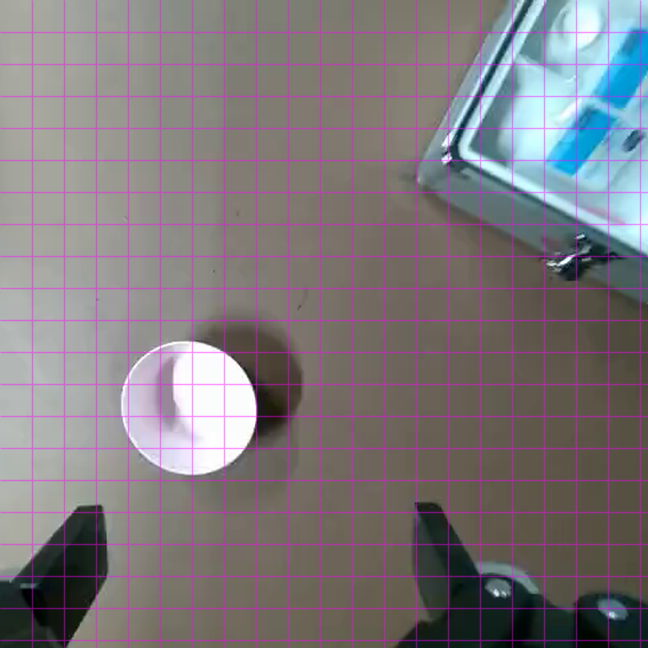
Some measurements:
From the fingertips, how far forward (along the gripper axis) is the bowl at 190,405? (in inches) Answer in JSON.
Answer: {"answer_in": 13.2}
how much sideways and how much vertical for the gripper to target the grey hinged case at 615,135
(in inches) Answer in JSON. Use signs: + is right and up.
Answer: {"right_in": 8.7, "up_in": 6.2}
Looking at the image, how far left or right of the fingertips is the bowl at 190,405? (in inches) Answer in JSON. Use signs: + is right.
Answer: {"right_in": -3.5}
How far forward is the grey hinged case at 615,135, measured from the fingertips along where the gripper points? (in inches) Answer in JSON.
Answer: {"answer_in": 8.2}
